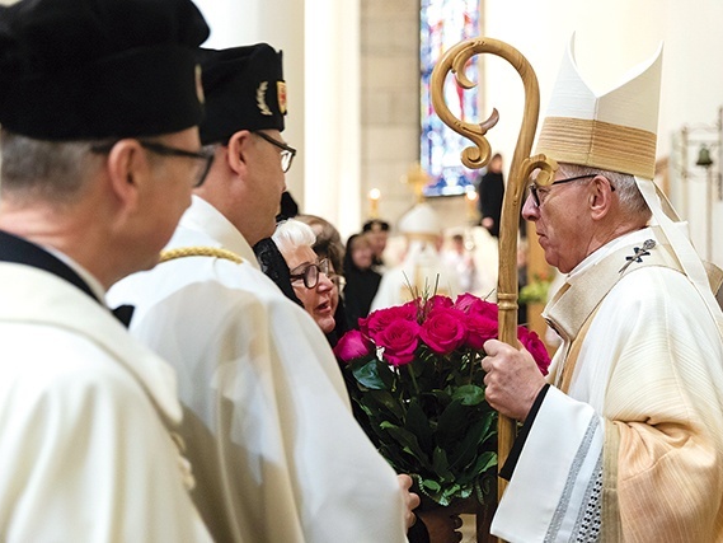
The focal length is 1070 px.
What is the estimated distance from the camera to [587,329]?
3345mm

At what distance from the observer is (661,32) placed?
1277 centimetres

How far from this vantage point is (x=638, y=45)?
1345cm

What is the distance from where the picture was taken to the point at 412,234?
18.6m

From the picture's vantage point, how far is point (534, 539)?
294 centimetres

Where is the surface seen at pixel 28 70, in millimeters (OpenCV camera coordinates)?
(-473, -285, 1533)

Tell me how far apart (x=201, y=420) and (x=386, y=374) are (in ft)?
3.80

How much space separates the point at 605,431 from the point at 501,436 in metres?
0.28

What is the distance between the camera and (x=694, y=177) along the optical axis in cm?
1120

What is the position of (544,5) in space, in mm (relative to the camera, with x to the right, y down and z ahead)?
(2710, -3933, 15857)

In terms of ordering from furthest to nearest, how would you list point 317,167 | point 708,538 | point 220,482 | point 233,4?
point 317,167
point 233,4
point 708,538
point 220,482

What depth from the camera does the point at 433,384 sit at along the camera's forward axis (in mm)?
3017

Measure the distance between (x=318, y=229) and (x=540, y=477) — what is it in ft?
5.64

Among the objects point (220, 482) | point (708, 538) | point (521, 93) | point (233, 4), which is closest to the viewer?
point (220, 482)

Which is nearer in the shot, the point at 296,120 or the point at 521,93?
the point at 296,120

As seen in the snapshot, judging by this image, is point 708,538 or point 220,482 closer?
point 220,482

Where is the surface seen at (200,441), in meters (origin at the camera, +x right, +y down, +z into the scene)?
(-0.28, 0.30, 1.89)

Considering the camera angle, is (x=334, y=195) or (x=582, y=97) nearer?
(x=582, y=97)

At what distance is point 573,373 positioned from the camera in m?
3.34

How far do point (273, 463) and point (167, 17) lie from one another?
77 centimetres

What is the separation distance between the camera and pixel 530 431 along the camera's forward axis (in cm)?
295

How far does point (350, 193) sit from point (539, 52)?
8058 millimetres

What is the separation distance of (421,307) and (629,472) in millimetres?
761
